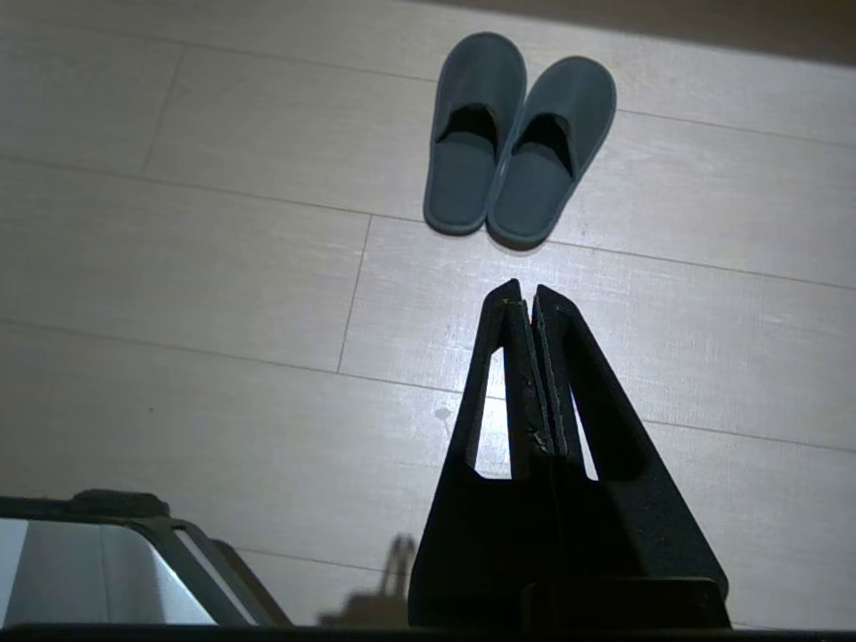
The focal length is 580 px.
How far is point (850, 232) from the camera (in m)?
0.717
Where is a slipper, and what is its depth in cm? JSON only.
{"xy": [479, 99], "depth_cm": 66.5}
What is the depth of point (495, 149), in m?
0.706
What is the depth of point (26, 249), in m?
0.667
